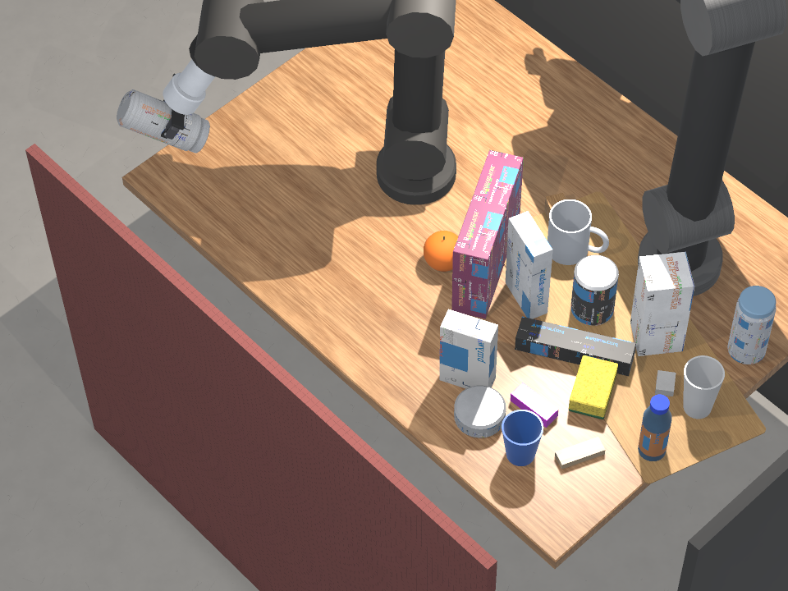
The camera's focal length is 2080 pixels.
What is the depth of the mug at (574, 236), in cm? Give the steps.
Physical span: about 10.4 cm
Edge pixels: (560, 202), (584, 257)
Span in pixels = sqrt((584 - 560)^2 + (257 - 202)^2) = 60 px
Depth = focal length * physical span / span in pixels = 2080 * 10.4 / 60 = 360.5 cm
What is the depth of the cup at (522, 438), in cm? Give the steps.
Physical span: about 9.1 cm
Edge pixels: (522, 410), (522, 465)
Span in pixels = 465 - 410 = 55 px
Depth = focal length * physical span / span in pixels = 2080 * 9.1 / 55 = 344.1 cm
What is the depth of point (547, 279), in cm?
346.4
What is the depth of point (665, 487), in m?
4.139
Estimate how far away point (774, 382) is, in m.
4.196
